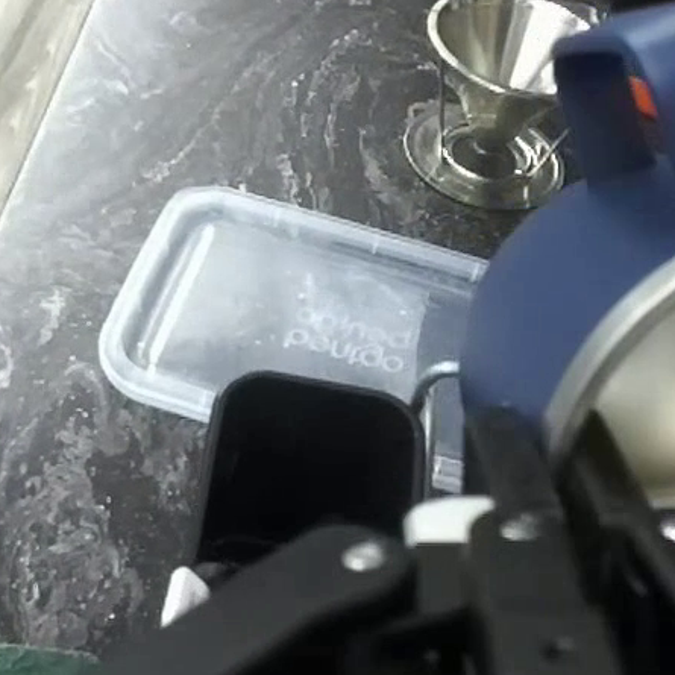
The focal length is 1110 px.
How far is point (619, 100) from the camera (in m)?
0.17
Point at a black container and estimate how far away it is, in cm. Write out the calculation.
Position in the image: (314, 461)
Edge pixels: (204, 467), (424, 476)
Apparent size = √((424 − 204)² + (476 − 467)²) = 220 px
Actual size ≈ 6.2 cm
Depth = focal length × actual size / apparent size = 1110 × 6.2 / 220 = 31.3 cm
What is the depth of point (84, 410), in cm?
50.4
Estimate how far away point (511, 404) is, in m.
0.17
